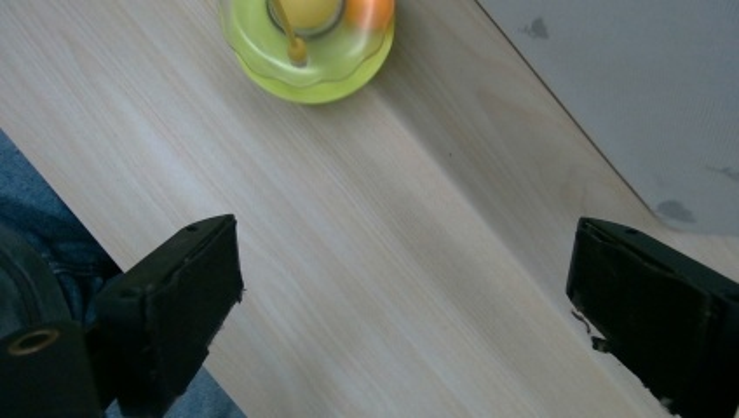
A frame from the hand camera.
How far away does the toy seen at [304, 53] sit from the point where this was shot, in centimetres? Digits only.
18.4
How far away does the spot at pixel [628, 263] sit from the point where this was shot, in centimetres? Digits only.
7.5
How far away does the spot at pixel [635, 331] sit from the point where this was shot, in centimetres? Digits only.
7.4
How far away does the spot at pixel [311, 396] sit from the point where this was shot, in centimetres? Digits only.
23.6
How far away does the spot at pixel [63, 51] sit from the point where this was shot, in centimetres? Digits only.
23.2
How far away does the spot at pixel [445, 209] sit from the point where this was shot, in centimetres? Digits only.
23.6
